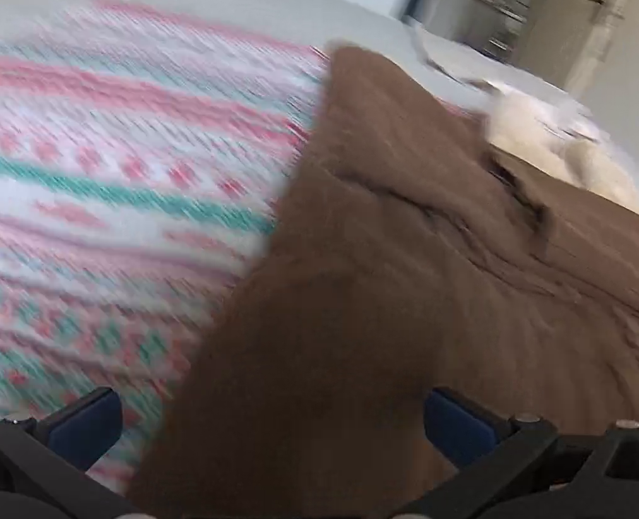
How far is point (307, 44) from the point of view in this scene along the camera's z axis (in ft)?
2.135

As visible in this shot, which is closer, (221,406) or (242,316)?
(221,406)

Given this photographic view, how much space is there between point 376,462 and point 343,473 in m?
0.014

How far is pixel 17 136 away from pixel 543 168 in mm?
489

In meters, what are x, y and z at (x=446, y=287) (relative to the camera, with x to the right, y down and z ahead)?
(0.066, 0.014, 0.238)

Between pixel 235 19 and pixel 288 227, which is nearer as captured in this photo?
pixel 288 227

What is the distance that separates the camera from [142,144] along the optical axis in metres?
0.274

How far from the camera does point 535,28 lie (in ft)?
7.590

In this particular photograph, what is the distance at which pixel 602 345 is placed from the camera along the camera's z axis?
0.843 feet

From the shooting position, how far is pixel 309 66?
53.9 cm

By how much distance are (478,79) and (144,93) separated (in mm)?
728

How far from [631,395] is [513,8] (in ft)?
15.195

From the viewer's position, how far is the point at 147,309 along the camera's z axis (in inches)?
7.11

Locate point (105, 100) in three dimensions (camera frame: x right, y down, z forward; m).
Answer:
(-0.154, -0.119, 0.307)

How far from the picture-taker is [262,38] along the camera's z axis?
59.2 centimetres

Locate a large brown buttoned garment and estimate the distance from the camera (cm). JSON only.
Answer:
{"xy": [471, 258], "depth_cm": 27.2}

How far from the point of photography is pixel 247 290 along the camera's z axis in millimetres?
197

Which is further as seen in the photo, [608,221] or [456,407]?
[608,221]
